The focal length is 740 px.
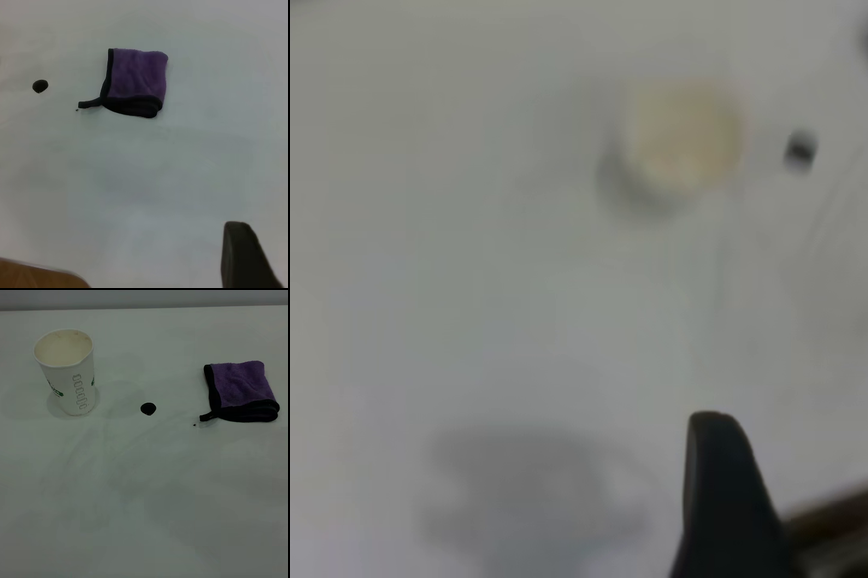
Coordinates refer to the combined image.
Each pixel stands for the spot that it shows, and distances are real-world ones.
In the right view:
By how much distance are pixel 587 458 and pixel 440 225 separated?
228mm

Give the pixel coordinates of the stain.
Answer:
[801, 148]

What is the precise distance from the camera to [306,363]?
23.57 inches

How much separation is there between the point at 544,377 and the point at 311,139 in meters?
0.287

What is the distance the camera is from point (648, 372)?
1.953ft

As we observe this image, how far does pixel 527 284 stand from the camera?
2.004 ft

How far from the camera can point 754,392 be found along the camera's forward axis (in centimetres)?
59.2

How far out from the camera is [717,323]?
1.978 ft

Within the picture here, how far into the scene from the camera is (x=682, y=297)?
1.994 ft

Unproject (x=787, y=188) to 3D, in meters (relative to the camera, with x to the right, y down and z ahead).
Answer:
(0.175, -0.084, 0.624)

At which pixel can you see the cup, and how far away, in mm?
[678,139], 548 mm

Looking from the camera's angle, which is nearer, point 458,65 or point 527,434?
point 527,434

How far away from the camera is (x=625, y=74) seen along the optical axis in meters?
0.645

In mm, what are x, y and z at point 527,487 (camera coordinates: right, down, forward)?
(-41, 156, 578)

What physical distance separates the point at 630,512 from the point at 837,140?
35.3cm

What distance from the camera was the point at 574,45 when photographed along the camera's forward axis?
650 mm

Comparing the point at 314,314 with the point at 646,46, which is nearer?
the point at 314,314

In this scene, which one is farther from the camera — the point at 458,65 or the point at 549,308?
the point at 458,65

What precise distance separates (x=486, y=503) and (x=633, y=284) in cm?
21.0
